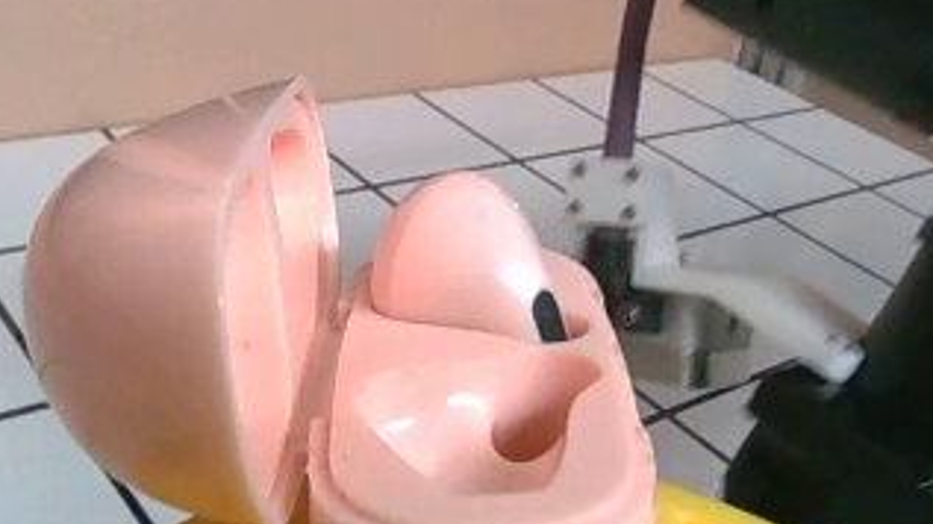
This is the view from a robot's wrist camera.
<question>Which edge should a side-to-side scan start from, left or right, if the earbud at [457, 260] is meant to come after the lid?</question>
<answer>left</answer>
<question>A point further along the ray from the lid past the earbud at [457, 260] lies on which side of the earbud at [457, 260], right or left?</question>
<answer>right</answer>
